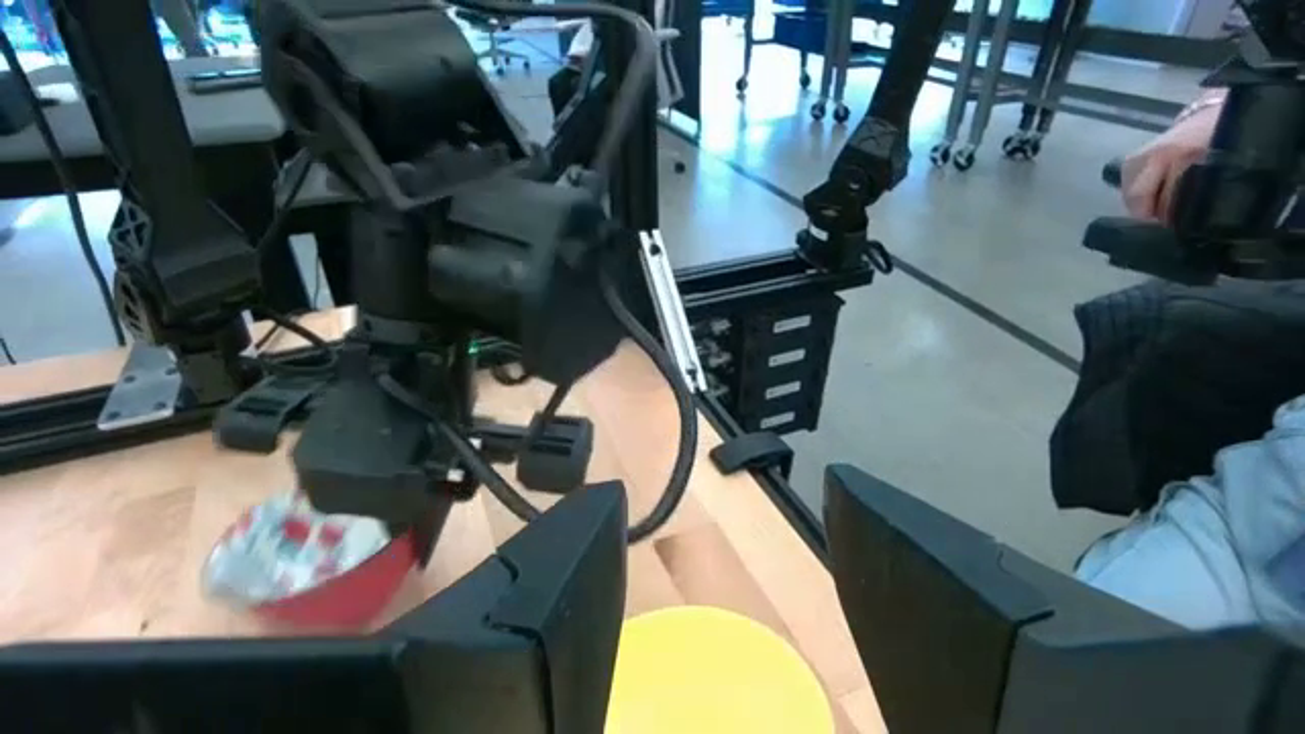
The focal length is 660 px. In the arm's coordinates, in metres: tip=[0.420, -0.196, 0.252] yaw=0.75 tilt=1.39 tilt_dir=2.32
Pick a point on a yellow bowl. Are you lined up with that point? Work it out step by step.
Yellow bowl: pixel (702, 663)
Going straight down, the gripper lands: below the picture
Offset right in the picture: about 0.012 m
Offset up in the picture: about 0.128 m
Picture right, in the arm's axes = (cos(yaw), sin(yaw)) = (cos(0.75), sin(0.75)) = (0.732, 0.682)
Picture up, in the arm's axes = (-sin(yaw), cos(yaw)) = (-0.682, 0.732)
Move = offset right * picture right + offset up * picture up = 0.012 * (0.732, 0.682) + 0.128 * (-0.682, 0.732) = (-0.079, 0.102) m
New position = tip + move = (0.420, -0.196) + (-0.079, 0.102) = (0.341, -0.094) m
Distance to move = sqrt((-0.079)^2 + 0.102^2) = 0.129 m
Lined up (within 0.02 m)? 0.129 >= 0.02, so no
